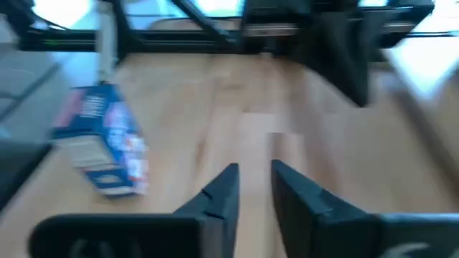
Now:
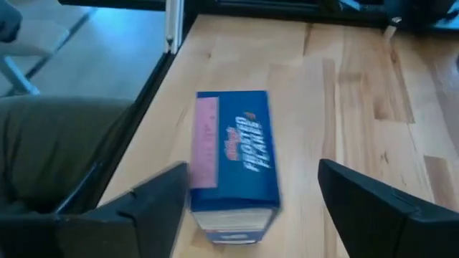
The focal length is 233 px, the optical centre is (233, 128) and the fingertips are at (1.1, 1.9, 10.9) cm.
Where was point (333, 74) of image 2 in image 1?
[221, 86]
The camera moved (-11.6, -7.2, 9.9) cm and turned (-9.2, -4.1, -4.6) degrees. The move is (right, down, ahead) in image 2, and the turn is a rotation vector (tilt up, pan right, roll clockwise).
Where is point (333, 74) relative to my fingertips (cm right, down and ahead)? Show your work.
Match in image 1: (221, 86)
Lens distortion: small
Corrected for the turn = (221, 86) rotated by (9.2, 4.1, 4.6) degrees = (243, 46)
Parallax in x = 243 − 333 = -90 px
Pixels from centre = 243 − 233 = 10 px
Depth = (focal length × move right − pixels from centre × move ahead) / parallax = (233 × (-11.6) − 10 × 9.9) / (-90) = (-2702.8 − 99) / (-90) = -2801.8 / (-90) = 31.1 cm
Right of the camera = (x − centre x) × depth / focal length = (333 − 233) × 31.1 / 233 = 13.3 cm
Down from the camera = (y − centre y) × depth / focal length = (74 − 128) × 31.1 / 233 = -7.2 cm
From the fingertips = (right, down, depth) − fingertips = (13.3, -7.2, 31.1) − (1.1, 1.9, 10.9) = (12.2, -9.1, 20.2) cm
Between the fingers? no
